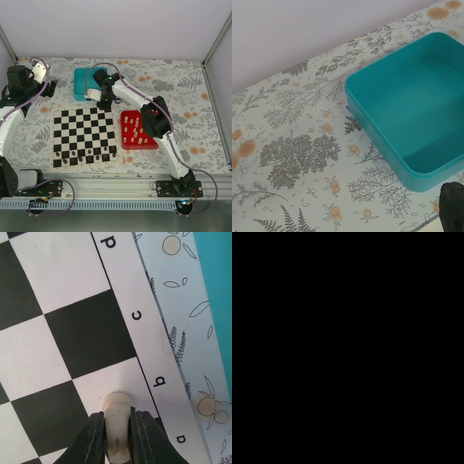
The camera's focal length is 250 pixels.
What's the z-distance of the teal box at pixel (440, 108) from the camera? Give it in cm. 39.4 centimeters
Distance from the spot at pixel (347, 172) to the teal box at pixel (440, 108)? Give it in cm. 17.2 centimeters
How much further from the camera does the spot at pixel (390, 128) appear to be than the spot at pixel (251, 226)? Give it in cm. 5.4 centimeters
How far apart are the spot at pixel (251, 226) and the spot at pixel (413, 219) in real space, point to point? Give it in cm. 21.6 centimeters
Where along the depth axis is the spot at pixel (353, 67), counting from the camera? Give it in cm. 47.1 centimeters
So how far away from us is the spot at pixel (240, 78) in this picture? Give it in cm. 47.8 centimeters
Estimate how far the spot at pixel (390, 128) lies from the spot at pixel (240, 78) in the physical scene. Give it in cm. 30.9 centimeters
